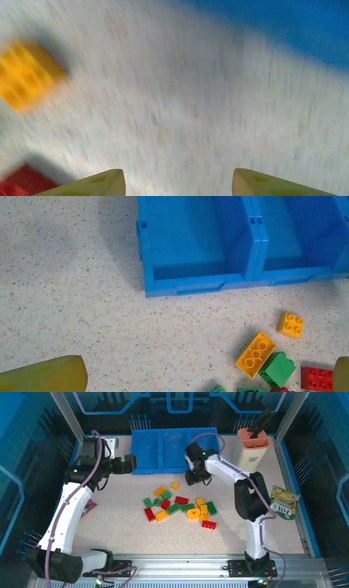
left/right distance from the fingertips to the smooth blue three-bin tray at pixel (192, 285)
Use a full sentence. The off-center distance of the smooth blue three-bin tray at pixel (192, 285) from the gripper centerline is 23 mm to the left.
